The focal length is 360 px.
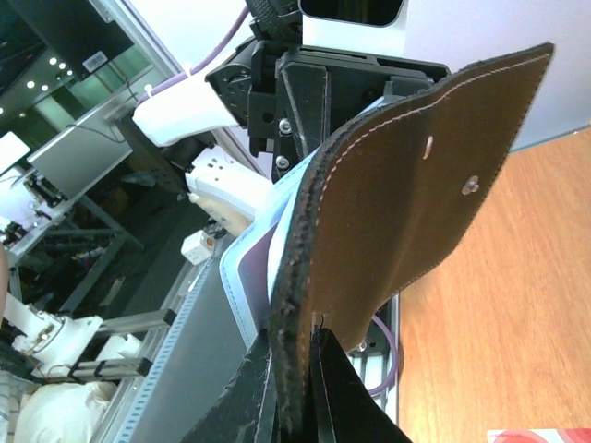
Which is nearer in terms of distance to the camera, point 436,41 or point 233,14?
point 436,41

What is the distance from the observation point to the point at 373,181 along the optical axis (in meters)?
0.099

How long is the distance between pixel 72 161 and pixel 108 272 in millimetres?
2997

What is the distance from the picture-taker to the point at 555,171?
0.511 meters

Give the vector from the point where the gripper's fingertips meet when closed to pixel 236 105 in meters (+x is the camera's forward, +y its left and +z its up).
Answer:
(0.213, 0.048, 0.130)

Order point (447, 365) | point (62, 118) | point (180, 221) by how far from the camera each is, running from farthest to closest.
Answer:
1. point (62, 118)
2. point (180, 221)
3. point (447, 365)

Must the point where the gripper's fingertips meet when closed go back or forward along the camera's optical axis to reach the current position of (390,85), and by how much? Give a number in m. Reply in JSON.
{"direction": "forward", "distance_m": 0.064}

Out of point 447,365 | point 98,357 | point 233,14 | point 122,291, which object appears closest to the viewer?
point 447,365

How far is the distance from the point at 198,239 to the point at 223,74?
2.110 feet

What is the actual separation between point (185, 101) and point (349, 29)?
0.237m

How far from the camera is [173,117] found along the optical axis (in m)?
0.389

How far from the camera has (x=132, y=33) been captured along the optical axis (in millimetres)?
652

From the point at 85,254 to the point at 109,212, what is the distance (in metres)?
0.468

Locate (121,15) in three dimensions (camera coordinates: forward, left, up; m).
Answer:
(0.635, 0.303, 0.360)

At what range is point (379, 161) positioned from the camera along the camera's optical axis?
0.096 meters

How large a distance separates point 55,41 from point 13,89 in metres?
3.887

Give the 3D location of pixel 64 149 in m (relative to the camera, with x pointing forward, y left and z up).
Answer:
(0.797, 0.507, 0.155)

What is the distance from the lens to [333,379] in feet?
0.213

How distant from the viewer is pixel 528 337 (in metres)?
0.381

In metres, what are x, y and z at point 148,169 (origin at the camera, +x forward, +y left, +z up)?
(0.486, 0.194, 0.066)

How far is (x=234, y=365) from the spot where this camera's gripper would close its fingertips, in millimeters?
551

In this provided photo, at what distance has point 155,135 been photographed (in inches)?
16.93

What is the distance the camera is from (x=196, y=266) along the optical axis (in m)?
0.904

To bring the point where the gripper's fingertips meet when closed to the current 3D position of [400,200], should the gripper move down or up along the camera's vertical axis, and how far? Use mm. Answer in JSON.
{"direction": "up", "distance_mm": 39}

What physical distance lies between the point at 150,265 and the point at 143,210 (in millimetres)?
1186

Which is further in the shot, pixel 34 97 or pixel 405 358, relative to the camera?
pixel 34 97

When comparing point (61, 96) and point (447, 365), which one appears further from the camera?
point (61, 96)
